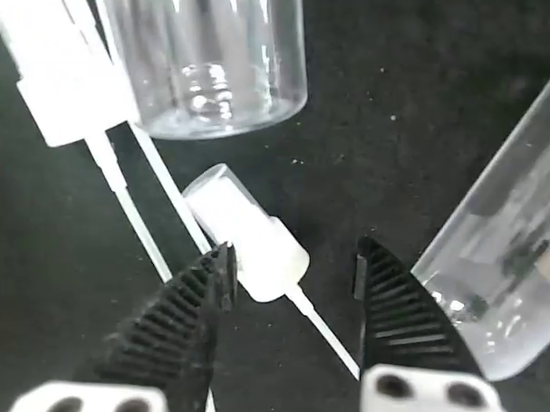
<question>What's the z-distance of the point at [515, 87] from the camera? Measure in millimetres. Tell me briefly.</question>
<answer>Somewhere near 121 mm.</answer>
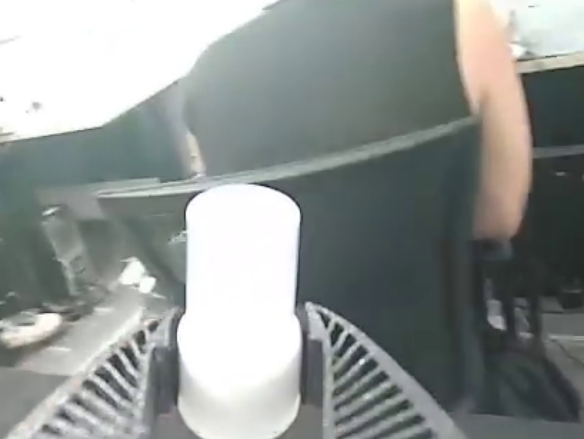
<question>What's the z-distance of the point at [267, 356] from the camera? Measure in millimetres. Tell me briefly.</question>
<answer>Somewhere near 120 mm.</answer>
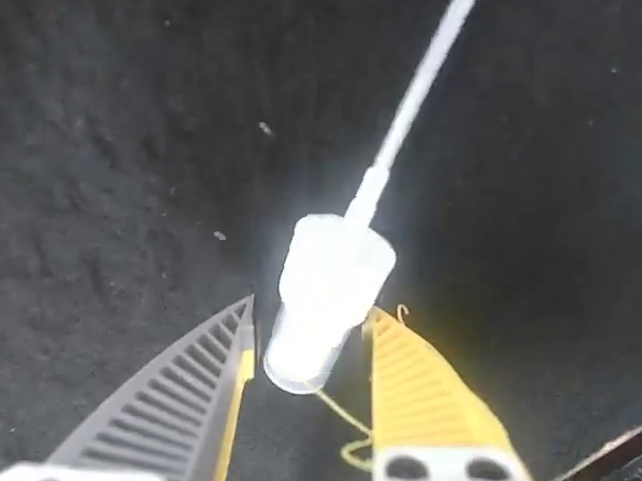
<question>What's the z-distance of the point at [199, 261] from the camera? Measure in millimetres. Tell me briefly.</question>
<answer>Somewhere near 133 mm.</answer>
